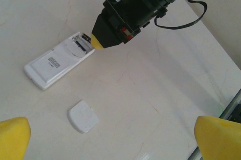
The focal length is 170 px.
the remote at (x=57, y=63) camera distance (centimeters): 30.6
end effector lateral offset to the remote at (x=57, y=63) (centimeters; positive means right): -10.0
